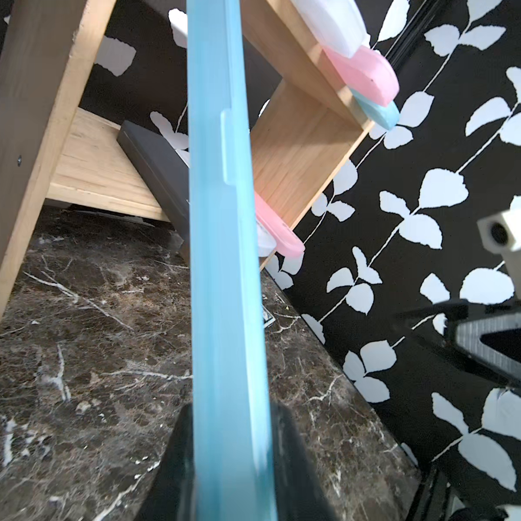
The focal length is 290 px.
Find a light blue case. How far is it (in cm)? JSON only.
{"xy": [231, 406], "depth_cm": 6.9}
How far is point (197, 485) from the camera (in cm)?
6.6
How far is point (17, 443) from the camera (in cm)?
27.6
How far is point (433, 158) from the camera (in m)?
0.747
